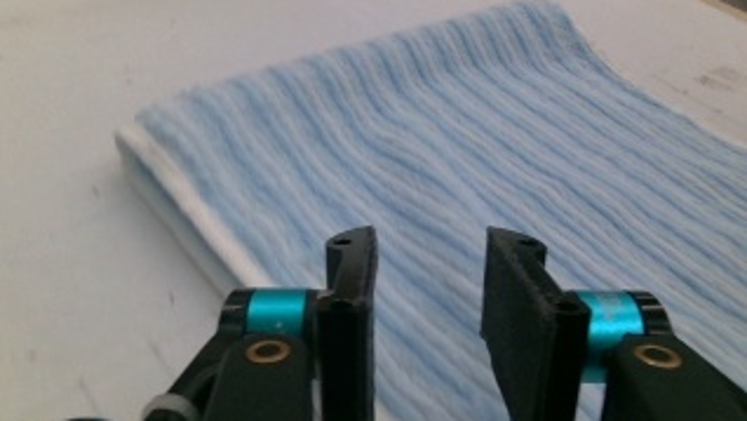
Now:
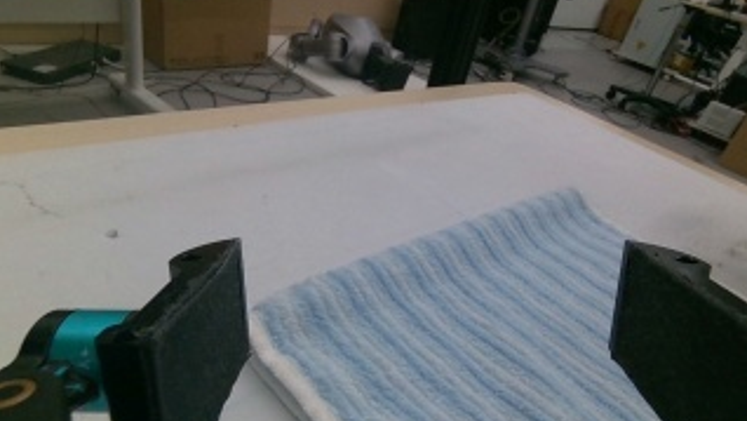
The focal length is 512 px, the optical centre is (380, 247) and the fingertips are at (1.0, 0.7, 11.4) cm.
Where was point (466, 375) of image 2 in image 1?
[360, 190]
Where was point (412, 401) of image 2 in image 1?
[299, 210]
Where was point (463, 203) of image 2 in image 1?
[403, 18]
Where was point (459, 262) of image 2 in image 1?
[378, 75]
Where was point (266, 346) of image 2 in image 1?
[147, 147]
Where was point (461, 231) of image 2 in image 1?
[387, 43]
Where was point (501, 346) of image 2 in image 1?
[403, 158]
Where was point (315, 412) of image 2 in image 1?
[194, 212]
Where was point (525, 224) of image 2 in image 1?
[466, 37]
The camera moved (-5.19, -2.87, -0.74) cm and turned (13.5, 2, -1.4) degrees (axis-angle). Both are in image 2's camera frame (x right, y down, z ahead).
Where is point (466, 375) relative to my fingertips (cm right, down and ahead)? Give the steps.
Match in image 1: (360, 190)
Lens distortion: small
Without the rotation = (360, 190) rotated by (-13.5, -2, 1.4) degrees = (342, 311)
Parallax in x = 342 - 466 = -124 px
Pixels from centre = 342 - 380 = -38 px
Depth = (focal length * move right - pixels from centre * move ahead) / parallax = (512 * (-5.19) - (-38) * (-0.74)) / (-124) = (-2657.28 - 28.12) / (-124) = -2685.4 / (-124) = 21.7 cm
Right of the camera = (x - centre x) * depth / focal length = (466 - 380) * 21.7 / 512 = 3.6 cm
Down from the camera = (y - centre y) * depth / focal length = (375 - 247) * 21.7 / 512 = 5.4 cm
From the fingertips = (right, down, depth) - fingertips = (3.6, 5.4, 21.7) - (1.0, 0.7, 11.4) = (2.6, 4.7, 10.3) cm
Is that point where the fingertips would close? no
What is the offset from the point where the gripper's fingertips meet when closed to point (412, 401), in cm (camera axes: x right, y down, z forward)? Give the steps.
Match in image 1: (299, 210)
Lens distortion: small
Without the rotation = (299, 210) rotated by (-13.5, -2, 1.4) degrees = (279, 329)
Parallax in x = 279 - 412 = -133 px
Pixels from centre = 279 - 380 = -101 px
Depth = (focal length * move right - pixels from centre * move ahead) / parallax = (512 * (-5.19) - (-101) * (-0.74)) / (-133) = (-2657.28 - 74.74) / (-133) = -2732.02 / (-133) = 20.5 cm
Right of the camera = (x - centre x) * depth / focal length = (412 - 380) * 20.5 / 512 = 1.3 cm
Down from the camera = (y - centre y) * depth / focal length = (401 - 247) * 20.5 / 512 = 6.2 cm
From the fingertips = (right, down, depth) - fingertips = (1.3, 6.2, 20.5) - (1.0, 0.7, 11.4) = (0.3, 5.5, 9.1) cm
Is that point where the fingertips would close? no
